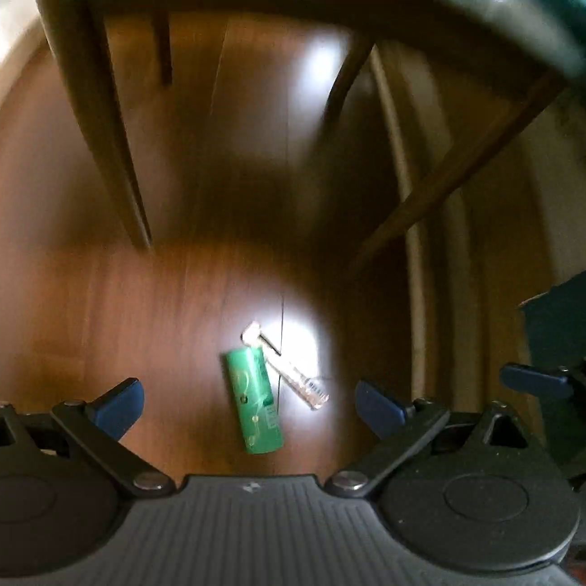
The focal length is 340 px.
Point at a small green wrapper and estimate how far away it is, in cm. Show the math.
Location: (247, 375)
Edge pixels: (237, 404), (272, 396)
Size in pixels = sqrt((272 - 237)^2 + (404 - 396)^2) = 36 px
Physical size ≈ 4.6 cm
Distance = focal length * physical size / size in pixels = 340 * 4.6 / 36 = 43.4 cm
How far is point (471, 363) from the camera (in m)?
0.39
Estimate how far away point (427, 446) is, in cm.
6.6
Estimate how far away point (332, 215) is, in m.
0.52
